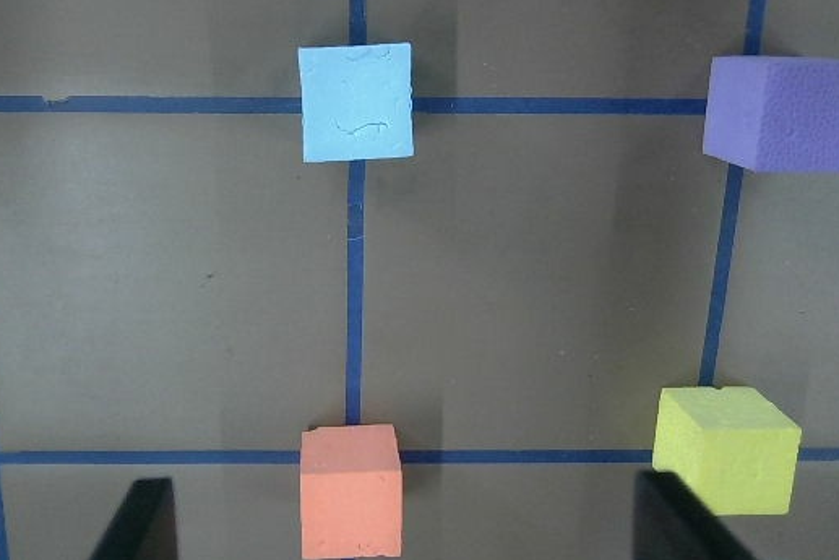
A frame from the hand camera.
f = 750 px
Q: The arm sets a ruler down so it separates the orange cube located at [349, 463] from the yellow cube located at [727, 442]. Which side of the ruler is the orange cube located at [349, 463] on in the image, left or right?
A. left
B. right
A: A.
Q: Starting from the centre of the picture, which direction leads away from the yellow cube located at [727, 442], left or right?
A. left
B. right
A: A.
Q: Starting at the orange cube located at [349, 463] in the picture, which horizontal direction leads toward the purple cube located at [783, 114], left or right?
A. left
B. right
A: B.
